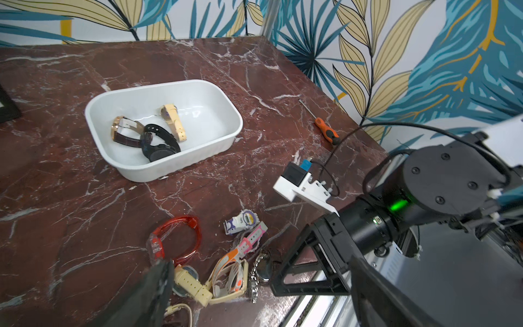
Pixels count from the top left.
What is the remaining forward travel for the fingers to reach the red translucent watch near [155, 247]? 4.4 inches.
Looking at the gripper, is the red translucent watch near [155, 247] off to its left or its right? Left, I think.
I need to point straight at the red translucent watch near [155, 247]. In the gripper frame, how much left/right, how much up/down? You'd move 5.7 inches to the left and 4.7 inches down.
